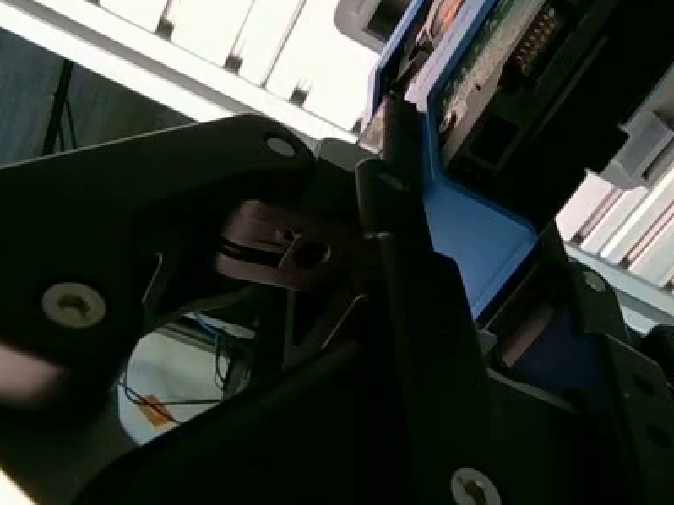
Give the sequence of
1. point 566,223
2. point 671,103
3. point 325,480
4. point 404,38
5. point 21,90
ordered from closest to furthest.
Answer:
1. point 325,480
2. point 404,38
3. point 671,103
4. point 566,223
5. point 21,90

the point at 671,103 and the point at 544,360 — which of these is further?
the point at 671,103

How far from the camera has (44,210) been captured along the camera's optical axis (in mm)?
81

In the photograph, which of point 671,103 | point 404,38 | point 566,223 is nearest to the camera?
point 404,38

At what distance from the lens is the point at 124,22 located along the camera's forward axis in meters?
0.368

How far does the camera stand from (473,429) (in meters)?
0.073

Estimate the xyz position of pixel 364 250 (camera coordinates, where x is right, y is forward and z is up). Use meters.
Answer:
(0.004, 0.100, 0.000)

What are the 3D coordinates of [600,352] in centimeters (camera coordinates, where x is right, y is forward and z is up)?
(3.9, 9.6, -1.5)

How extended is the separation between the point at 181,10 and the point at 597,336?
322 mm

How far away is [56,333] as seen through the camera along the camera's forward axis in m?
0.069

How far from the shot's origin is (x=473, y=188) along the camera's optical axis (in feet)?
0.414

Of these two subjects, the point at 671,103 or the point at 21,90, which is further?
the point at 21,90

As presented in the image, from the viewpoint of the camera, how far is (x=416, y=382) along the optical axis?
75mm

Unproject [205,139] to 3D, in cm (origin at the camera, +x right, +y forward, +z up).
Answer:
(-2.0, 10.3, 1.7)

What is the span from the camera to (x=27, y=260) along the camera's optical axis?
0.075 m

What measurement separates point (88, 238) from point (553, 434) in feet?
0.202

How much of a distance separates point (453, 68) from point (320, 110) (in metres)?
0.238

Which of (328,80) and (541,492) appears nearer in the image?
(541,492)

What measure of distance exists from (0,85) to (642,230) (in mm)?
1228

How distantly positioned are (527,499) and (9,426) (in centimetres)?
5.4

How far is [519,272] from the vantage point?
0.132 meters

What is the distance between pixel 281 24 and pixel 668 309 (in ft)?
1.045

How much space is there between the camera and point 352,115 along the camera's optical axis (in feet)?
1.267
